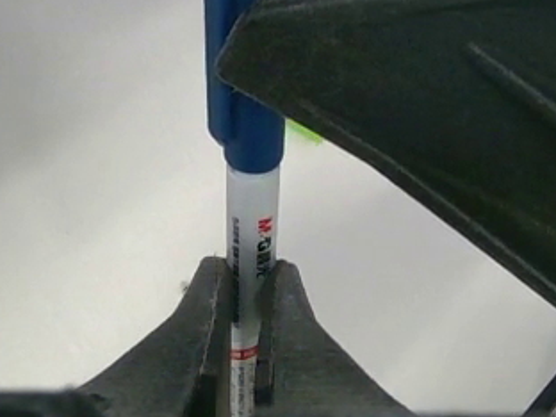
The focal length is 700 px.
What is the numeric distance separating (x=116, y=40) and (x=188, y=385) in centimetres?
25.2

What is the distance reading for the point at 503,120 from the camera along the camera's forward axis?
3.73 inches

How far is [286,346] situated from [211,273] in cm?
3.9

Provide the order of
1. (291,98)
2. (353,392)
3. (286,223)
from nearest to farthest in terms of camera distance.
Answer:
(353,392), (291,98), (286,223)

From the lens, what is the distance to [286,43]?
98mm

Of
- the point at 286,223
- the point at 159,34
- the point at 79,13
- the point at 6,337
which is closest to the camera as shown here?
the point at 6,337

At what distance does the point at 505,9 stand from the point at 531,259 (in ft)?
0.13

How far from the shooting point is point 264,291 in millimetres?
125

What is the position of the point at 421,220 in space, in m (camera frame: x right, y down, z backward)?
(0.083, 0.007, -0.402)

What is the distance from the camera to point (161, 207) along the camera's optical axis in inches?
12.34

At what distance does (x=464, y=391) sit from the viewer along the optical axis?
40.9 cm

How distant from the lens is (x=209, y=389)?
0.272 ft

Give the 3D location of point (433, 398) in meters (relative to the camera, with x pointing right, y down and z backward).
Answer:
(0.088, 0.107, -0.395)

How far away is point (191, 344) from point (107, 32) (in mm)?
239

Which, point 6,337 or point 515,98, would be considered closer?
point 515,98

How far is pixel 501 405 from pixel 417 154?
36.7cm

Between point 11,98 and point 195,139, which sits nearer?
point 11,98

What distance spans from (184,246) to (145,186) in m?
0.03

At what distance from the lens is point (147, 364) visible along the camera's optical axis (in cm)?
9.1

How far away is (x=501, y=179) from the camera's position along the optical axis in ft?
0.33

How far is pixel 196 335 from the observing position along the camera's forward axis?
0.10m

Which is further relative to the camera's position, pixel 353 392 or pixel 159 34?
pixel 159 34

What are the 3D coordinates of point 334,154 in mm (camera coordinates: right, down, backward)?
(30, -29, -370)
